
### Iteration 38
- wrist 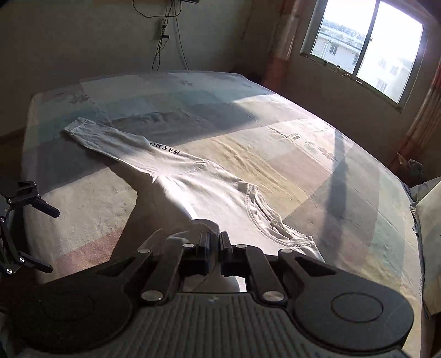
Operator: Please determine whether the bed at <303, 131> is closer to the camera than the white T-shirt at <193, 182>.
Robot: no
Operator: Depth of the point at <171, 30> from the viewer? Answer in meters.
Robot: 1.512 meters

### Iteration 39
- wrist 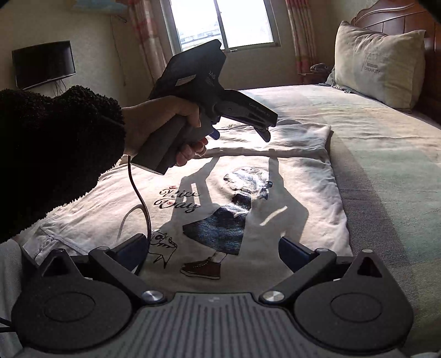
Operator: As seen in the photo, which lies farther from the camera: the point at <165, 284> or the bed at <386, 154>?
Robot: the bed at <386, 154>
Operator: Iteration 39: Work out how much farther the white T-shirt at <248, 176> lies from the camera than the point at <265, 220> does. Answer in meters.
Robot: 0.078 meters
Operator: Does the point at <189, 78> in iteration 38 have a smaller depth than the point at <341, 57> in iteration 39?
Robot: no
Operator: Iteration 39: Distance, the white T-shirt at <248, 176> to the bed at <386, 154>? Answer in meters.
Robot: 0.249 meters
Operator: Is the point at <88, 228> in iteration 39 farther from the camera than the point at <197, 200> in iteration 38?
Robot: no
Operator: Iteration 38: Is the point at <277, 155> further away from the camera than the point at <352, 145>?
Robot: no
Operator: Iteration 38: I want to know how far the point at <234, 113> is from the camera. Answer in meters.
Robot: 0.862 meters
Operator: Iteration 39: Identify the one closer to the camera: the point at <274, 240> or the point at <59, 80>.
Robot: the point at <274, 240>
